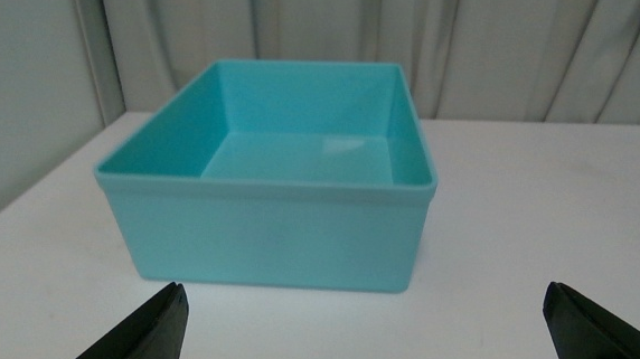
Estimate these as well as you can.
[request] Which way to the bin @ <275, 226> from the tool tip, left or right? Use a full sentence.
[reply] To center on the bin @ <275, 226>, the arm must translate left.
[request] Could you estimate how far the bin @ <275, 226> is from the camera? Use a full sentence.
[reply] The bin @ <275, 226> is at a depth of 33.7 cm.
